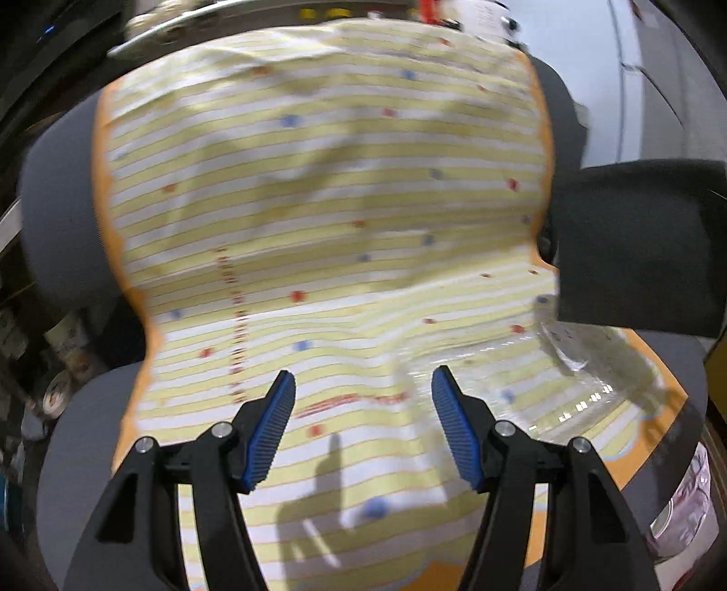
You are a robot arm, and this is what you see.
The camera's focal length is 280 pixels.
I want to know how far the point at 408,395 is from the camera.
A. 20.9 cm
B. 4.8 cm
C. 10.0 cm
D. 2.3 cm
A
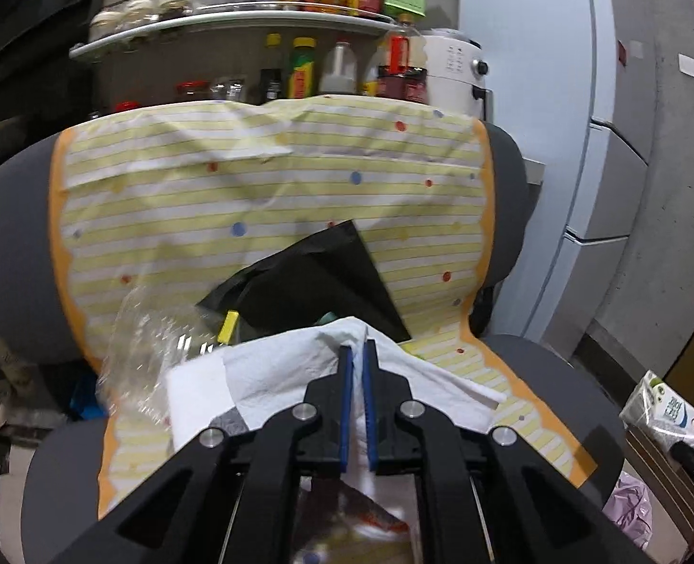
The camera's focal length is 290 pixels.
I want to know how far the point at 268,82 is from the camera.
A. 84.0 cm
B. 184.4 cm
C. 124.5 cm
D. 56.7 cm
D
